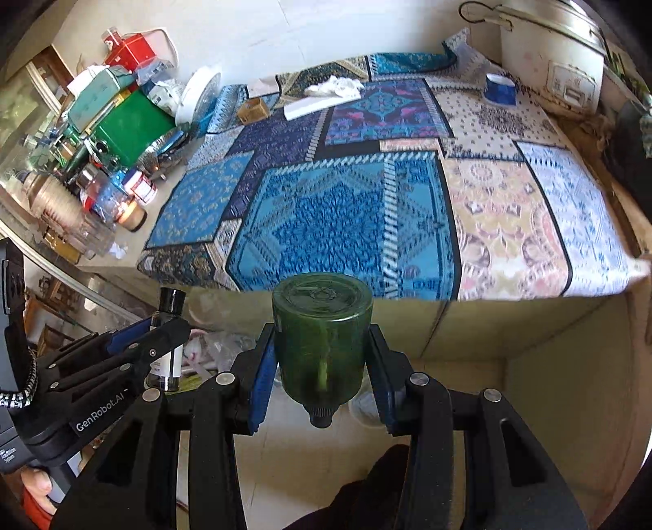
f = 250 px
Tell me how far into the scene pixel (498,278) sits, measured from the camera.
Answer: Approximately 0.185 m.
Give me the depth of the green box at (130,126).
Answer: Approximately 0.430 m.
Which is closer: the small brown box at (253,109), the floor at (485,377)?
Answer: The small brown box.
